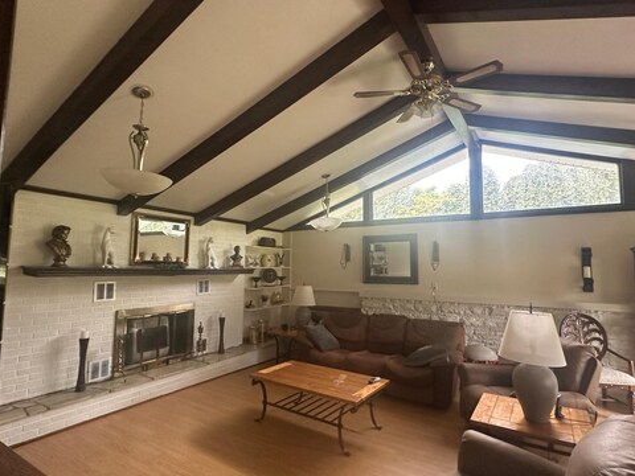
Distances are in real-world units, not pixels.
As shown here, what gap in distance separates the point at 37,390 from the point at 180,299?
1.77 m

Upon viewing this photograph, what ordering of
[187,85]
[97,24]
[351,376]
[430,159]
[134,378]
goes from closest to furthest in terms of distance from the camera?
[97,24]
[187,85]
[351,376]
[134,378]
[430,159]

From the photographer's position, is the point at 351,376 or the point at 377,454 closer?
the point at 377,454

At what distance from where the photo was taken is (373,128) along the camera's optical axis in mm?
3850

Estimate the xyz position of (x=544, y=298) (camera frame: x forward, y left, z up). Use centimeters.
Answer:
(425, -305, -81)

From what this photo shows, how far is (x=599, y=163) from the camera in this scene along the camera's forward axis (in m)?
4.00

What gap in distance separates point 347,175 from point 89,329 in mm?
3913

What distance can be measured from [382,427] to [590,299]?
305 centimetres

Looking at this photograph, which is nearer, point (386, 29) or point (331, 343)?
point (386, 29)

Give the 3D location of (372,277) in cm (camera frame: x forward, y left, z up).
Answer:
(577, -99, -69)

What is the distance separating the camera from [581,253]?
404 cm

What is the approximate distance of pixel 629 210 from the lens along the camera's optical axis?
12.4ft

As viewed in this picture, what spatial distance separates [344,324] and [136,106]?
12.9ft

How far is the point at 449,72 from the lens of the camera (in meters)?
2.98

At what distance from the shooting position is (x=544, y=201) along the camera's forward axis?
436 centimetres

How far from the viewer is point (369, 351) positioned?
4914 mm

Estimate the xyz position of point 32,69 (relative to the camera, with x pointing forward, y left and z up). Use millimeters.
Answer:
(2327, 1870, 1114)

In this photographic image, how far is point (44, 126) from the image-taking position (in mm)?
2861

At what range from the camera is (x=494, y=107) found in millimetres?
3611

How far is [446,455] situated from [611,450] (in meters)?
1.91

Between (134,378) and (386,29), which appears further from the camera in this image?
(134,378)

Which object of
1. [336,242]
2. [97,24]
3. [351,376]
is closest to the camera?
[97,24]

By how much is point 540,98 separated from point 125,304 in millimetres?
5180
